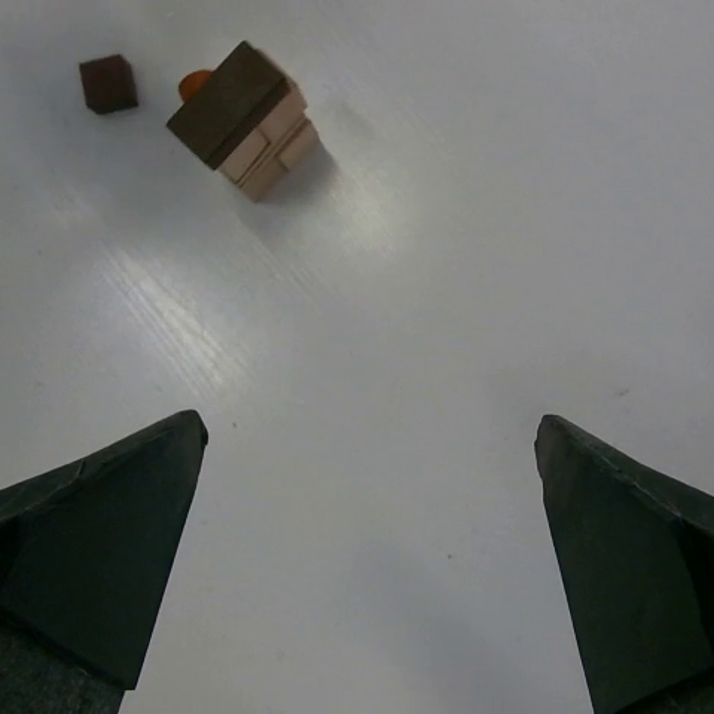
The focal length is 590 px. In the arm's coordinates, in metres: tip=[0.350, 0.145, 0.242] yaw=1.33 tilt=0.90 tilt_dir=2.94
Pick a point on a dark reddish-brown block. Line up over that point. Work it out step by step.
Dark reddish-brown block: pixel (106, 78)
Where the gripper would land: (402, 390)
Gap right in the image ~ -0.192 m
Gap up in the image ~ 0.203 m
Image right, in the arm's axes = (cos(yaw), sin(yaw)) = (cos(1.33), sin(1.33)) = (0.238, 0.971)
Image up, in the arm's axes = (-sin(yaw), cos(yaw)) = (-0.971, 0.238)
Move = gap right * image right + gap up * image up = -0.192 * (0.238, 0.971) + 0.203 * (-0.971, 0.238) = (-0.243, -0.138) m
New position = tip + move = (0.350, 0.145) + (-0.243, -0.138) = (0.107, 0.007) m
Distance to move = sqrt((-0.243)**2 + (-0.138)**2) = 0.279 m
Lined up before the move (within 0.02 m)? 0.279 >= 0.02, so no
